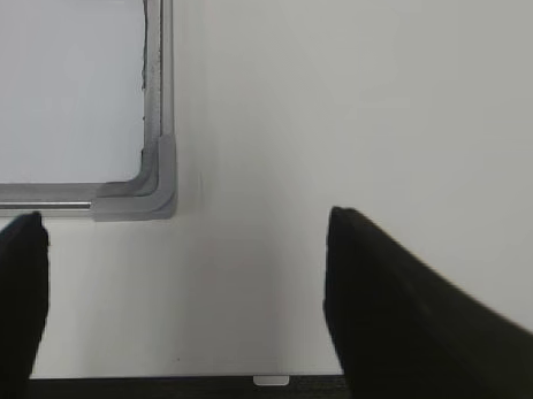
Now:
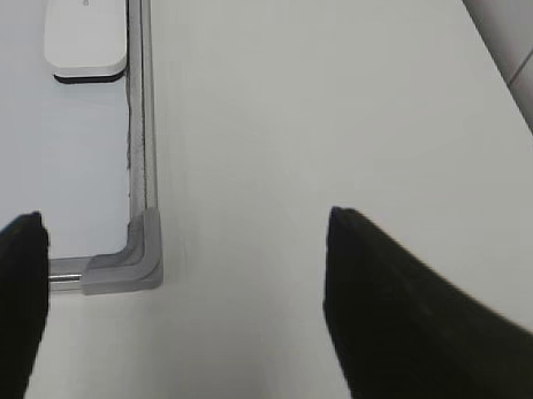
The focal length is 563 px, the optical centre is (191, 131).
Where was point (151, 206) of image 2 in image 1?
[166, 133]
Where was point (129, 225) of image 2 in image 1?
[143, 152]
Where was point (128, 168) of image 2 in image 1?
[143, 88]
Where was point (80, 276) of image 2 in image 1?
[89, 204]
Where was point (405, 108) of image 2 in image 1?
[452, 32]
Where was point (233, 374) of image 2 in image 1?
[245, 310]
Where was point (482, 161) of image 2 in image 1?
[530, 96]
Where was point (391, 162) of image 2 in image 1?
[431, 93]
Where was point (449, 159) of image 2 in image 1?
[494, 92]
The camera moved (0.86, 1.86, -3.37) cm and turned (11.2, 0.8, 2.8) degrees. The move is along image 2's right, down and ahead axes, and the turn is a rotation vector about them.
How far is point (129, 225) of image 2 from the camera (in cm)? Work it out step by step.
Same point in image 1: (143, 152)
Lens distortion: small
Without the rotation = (143, 152) rotated by (-11.2, -0.8, -2.8) degrees = (137, 267)
Shift in y = 267 - 225 = 42 px
Pixels from centre = 267 - 131 = 136 px
Depth = (focal length * move down - pixels from centre * move ahead) / shift = (563 * 1.86 - 136 * (-3.37)) / 42 = (1047.18 - (-458.32)) / 42 = 1505.5 / 42 = 35.8 cm
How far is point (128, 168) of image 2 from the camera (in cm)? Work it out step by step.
Same point in image 1: (143, 88)
Lens distortion: small
Without the rotation = (143, 88) rotated by (-11.2, -0.8, -2.8) degrees = (135, 201)
Shift in y = 201 - 168 = 33 px
Pixels from centre = 201 - 131 = 70 px
Depth = (focal length * move down - pixels from centre * move ahead) / shift = (563 * 1.86 - 70 * (-3.37)) / 33 = (1047.18 - (-235.9)) / 33 = 1283.08 / 33 = 38.9 cm
